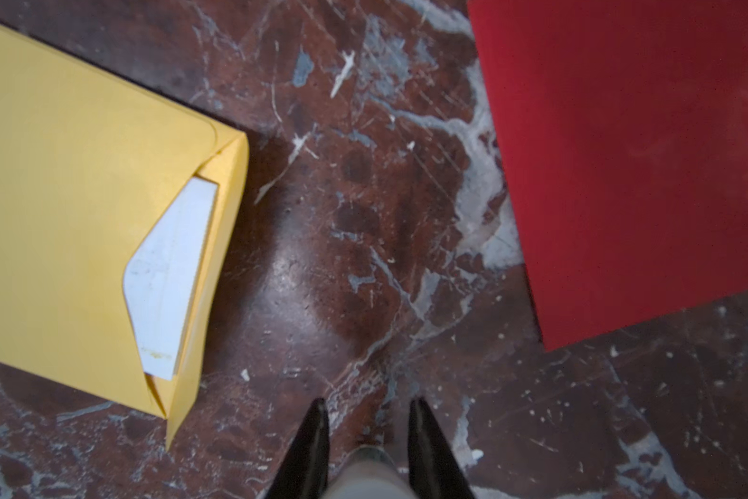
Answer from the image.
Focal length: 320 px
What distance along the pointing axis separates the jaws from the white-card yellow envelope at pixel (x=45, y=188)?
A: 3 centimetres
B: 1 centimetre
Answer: A
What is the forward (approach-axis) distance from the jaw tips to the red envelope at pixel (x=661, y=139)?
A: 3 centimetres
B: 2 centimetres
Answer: A
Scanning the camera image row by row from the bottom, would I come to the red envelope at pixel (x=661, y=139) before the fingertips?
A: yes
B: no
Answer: B
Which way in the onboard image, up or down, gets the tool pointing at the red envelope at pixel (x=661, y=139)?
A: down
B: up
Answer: B
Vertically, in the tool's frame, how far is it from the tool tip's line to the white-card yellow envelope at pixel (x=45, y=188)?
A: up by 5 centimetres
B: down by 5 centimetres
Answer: A
